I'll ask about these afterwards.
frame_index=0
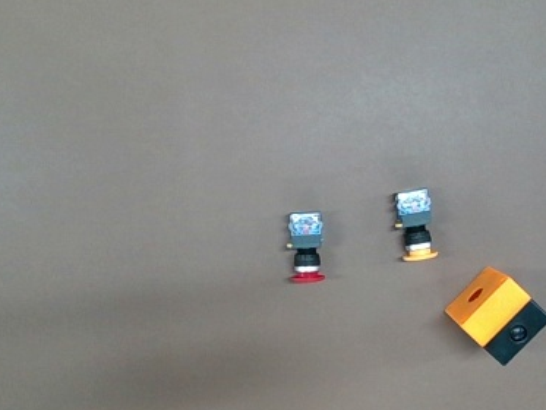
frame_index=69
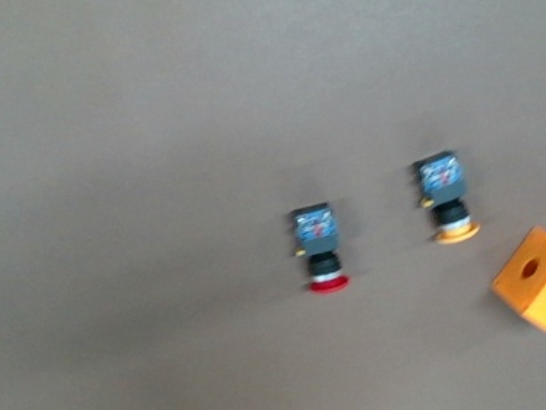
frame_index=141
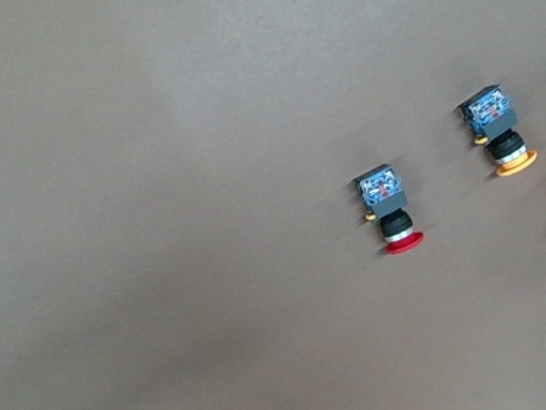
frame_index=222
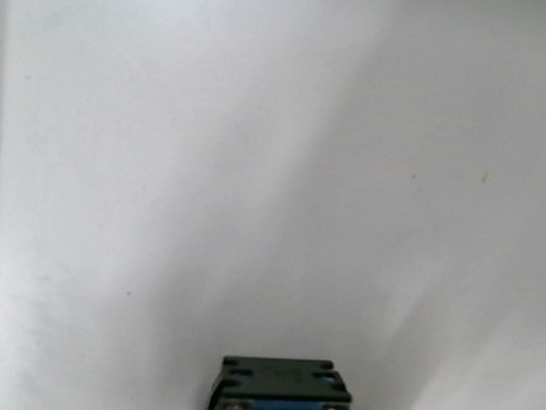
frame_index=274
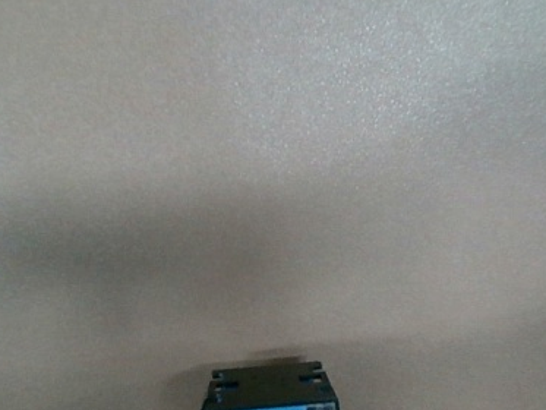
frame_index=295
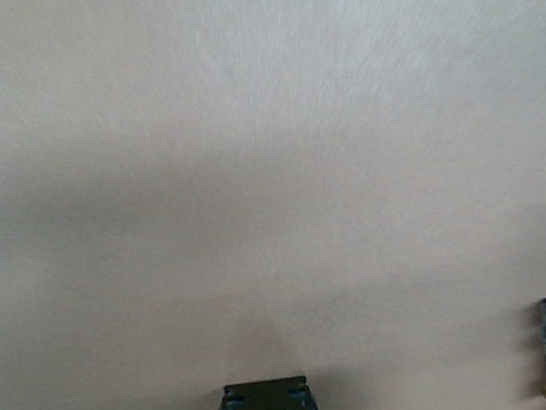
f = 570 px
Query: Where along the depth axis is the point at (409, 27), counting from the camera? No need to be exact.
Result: 19 centimetres.
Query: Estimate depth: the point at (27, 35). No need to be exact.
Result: 19 centimetres.
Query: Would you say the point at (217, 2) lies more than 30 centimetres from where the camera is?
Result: Nope.
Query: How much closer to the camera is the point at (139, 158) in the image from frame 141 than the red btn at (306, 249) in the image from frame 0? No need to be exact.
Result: 11 centimetres.
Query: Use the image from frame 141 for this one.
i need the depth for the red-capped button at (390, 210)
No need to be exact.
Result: 50 centimetres.
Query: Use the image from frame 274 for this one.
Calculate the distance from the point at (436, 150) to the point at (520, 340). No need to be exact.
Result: 7 centimetres.
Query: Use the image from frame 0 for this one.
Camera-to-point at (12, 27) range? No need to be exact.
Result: 65 centimetres.
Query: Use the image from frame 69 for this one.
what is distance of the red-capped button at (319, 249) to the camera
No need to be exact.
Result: 50 centimetres.
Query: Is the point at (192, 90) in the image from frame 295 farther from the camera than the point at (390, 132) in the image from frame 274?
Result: Yep.
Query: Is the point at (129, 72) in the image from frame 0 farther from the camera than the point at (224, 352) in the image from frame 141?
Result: Yep.
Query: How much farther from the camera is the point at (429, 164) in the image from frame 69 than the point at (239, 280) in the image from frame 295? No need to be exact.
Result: 29 centimetres.
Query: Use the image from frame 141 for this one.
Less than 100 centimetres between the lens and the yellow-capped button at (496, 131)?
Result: Yep.
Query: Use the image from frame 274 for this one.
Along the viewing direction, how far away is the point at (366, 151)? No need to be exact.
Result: 17 centimetres.
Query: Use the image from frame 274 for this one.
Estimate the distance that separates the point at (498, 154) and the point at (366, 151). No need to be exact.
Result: 4 centimetres.
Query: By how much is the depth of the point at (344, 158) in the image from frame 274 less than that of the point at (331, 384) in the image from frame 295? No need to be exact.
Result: 5 centimetres.
